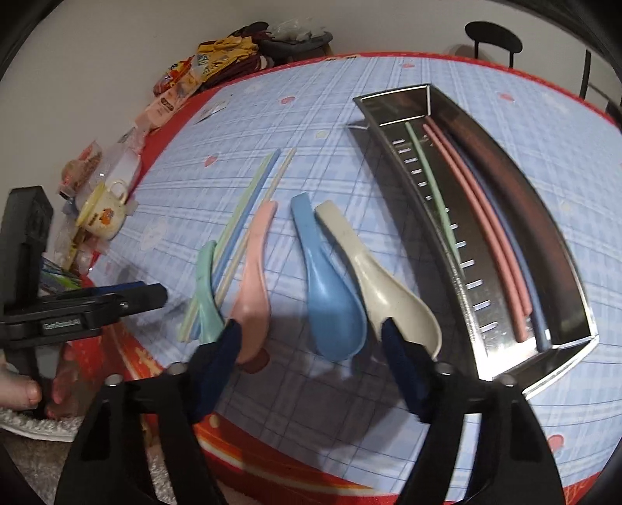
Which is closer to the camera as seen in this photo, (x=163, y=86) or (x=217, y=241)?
(x=217, y=241)

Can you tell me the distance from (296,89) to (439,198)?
333mm

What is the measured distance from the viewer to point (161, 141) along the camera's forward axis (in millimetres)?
487

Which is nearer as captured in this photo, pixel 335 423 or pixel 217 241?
pixel 335 423

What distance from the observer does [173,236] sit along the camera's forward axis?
26.9cm

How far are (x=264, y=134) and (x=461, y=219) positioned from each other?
0.887 ft

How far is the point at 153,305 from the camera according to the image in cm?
14.8

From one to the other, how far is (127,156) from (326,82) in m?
0.446

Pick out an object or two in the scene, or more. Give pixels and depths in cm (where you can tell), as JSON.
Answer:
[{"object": "steel tray", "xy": [393, 97], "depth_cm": 20.3}, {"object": "black stool", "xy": [494, 39]}, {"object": "yellow mug", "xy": [103, 210]}]

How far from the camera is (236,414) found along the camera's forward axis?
0.150m

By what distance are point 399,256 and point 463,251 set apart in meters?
0.049

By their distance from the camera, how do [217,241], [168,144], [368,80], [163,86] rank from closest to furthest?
1. [217,241]
2. [368,80]
3. [168,144]
4. [163,86]

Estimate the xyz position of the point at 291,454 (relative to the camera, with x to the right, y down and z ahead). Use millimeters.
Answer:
(-12, 137, 125)

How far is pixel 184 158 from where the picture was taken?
14.46 inches

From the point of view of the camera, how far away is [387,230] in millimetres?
177

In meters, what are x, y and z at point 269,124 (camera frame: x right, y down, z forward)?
(-0.059, -0.197, 0.310)

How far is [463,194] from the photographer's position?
166 millimetres

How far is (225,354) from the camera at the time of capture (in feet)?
0.291
